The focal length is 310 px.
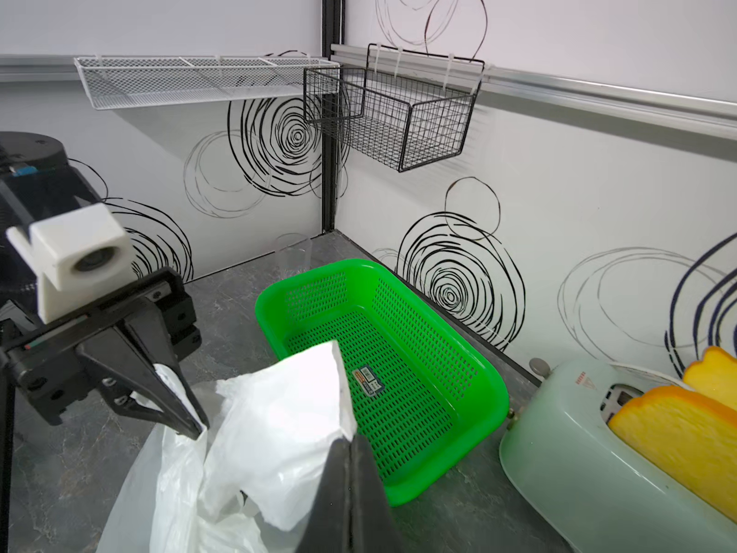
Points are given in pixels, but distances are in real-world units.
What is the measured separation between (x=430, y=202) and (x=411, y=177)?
0.232 feet

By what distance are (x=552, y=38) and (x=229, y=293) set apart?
68.6 centimetres

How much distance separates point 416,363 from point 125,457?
453mm

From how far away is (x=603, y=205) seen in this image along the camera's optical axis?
1.509 ft

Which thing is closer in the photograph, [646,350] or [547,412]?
[547,412]

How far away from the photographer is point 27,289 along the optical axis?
19.6 centimetres

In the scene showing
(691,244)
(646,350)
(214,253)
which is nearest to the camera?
(691,244)

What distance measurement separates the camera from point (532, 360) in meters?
0.609

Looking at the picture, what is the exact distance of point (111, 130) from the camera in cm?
51.9

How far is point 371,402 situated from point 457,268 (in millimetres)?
331

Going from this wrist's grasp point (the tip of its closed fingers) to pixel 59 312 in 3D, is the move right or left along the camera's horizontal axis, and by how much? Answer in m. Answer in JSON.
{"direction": "left", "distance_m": 0.177}

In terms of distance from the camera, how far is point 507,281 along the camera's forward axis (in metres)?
0.606

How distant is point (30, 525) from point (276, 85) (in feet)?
2.337

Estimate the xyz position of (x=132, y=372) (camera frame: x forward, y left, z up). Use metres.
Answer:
(0.169, 0.135, -0.051)

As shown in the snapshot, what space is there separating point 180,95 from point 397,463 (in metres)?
0.630

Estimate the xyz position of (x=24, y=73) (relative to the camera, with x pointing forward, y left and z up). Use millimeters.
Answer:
(405, 489, 269)

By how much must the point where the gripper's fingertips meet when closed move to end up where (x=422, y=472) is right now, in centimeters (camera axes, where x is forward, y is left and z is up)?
(25.2, -6.4, -15.1)

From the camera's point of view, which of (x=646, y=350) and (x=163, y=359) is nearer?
(x=163, y=359)

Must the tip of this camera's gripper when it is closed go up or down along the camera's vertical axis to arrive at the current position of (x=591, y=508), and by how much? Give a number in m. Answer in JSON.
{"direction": "down", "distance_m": 0.180}

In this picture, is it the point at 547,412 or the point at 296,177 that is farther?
the point at 296,177

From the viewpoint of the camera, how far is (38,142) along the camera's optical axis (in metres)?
0.193

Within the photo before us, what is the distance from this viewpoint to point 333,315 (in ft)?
2.070

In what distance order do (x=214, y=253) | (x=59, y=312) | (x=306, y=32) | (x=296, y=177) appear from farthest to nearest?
(x=296, y=177)
(x=214, y=253)
(x=306, y=32)
(x=59, y=312)

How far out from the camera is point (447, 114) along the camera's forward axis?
0.541 m

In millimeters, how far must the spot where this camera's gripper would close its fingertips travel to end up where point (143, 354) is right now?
160

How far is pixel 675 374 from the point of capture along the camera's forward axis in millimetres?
464

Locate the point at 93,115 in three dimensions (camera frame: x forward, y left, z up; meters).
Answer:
(0.495, 0.469, 0.256)
